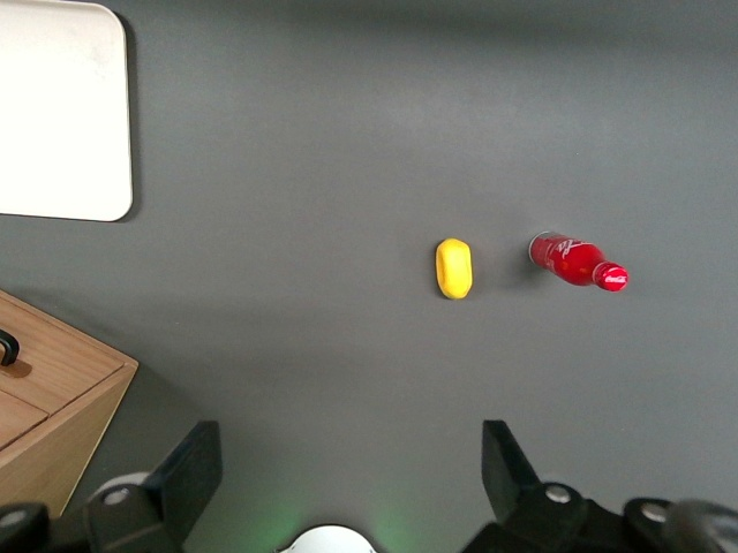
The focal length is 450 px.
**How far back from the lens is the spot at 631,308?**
63.8cm.

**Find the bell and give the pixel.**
Not visible.

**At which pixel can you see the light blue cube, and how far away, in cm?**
Not in the image.

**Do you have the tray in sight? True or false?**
True.

